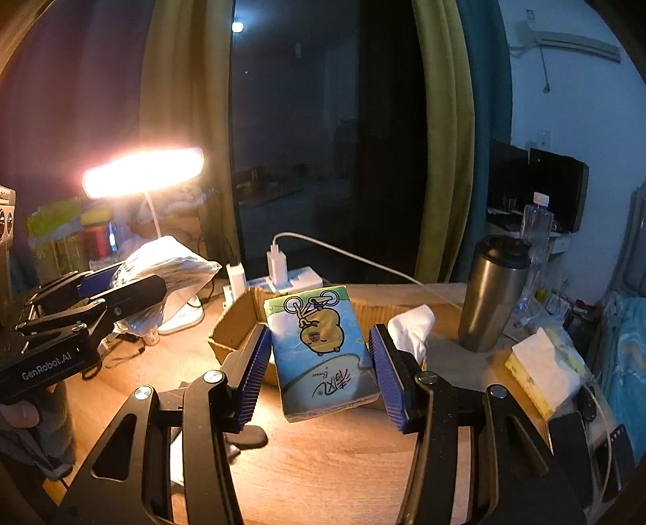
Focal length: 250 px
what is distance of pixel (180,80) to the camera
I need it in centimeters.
40 centimeters

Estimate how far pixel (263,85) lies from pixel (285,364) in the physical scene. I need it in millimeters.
817 millimeters

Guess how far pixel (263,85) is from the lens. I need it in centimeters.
62 centimeters

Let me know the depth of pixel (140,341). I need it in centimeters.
34 centimeters

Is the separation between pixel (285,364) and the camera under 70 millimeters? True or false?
false

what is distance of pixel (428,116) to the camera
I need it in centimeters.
68 centimeters

